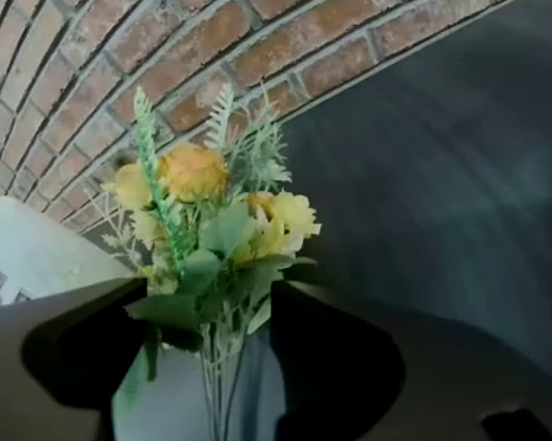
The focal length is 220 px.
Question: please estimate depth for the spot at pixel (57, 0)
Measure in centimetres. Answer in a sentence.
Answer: The depth of the spot at pixel (57, 0) is 9.6 centimetres.

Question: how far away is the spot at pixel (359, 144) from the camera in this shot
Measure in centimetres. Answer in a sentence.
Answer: From the viewpoint of this photo, the spot at pixel (359, 144) is 22.0 centimetres away.

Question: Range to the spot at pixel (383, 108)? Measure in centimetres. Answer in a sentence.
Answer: The picture puts the spot at pixel (383, 108) at a depth of 22.6 centimetres.

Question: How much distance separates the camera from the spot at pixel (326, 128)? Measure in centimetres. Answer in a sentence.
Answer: From where the picture was taken, the spot at pixel (326, 128) is about 25.3 centimetres away.

